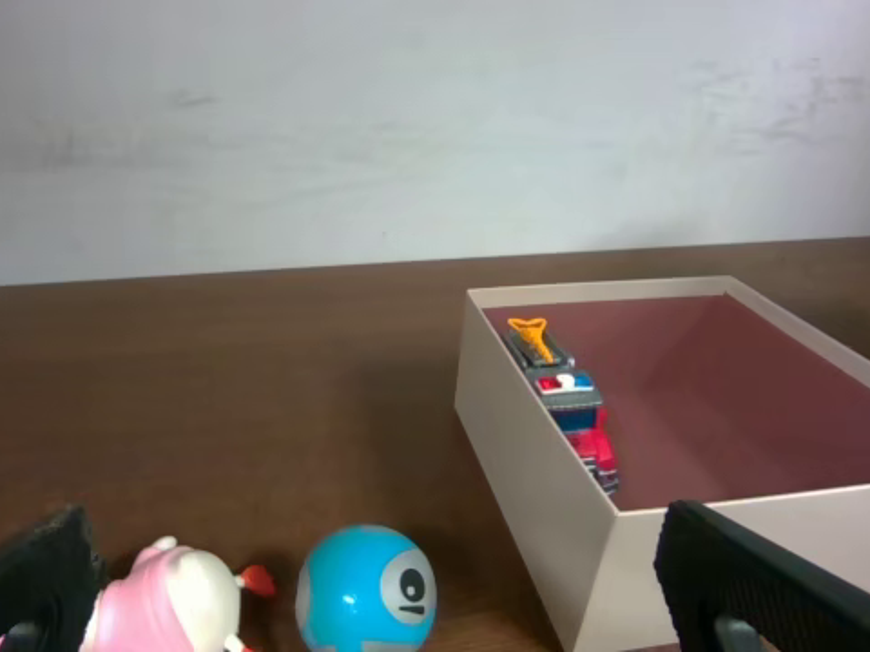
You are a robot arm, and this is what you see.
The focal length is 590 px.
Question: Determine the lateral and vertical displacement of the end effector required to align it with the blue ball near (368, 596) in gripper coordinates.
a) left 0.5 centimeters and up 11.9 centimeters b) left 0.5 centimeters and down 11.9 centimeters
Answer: b)

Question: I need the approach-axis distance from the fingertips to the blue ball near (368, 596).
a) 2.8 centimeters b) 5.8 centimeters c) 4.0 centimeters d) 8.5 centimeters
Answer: d)

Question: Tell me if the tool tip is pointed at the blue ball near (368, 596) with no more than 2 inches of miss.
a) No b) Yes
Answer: a)

